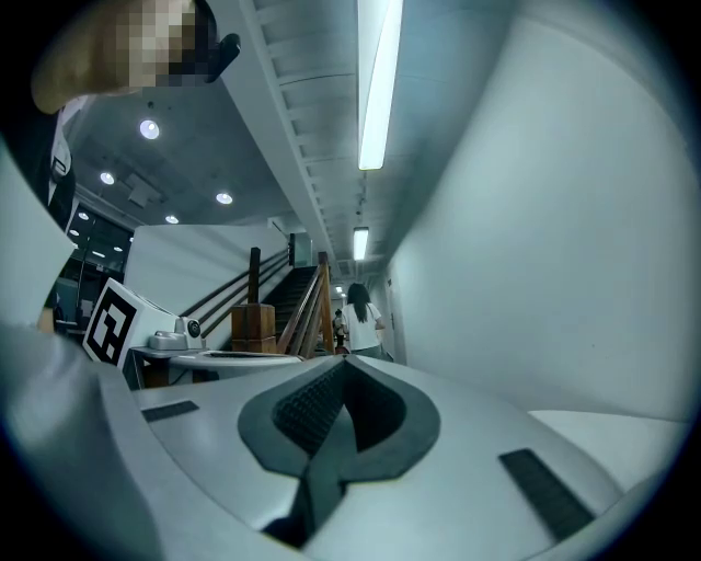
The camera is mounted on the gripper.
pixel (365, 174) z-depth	163.9 cm
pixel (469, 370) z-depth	99.7 cm
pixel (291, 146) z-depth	103.1 cm
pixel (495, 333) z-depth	76.6 cm
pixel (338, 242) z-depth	331.2 cm
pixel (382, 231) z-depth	299.2 cm
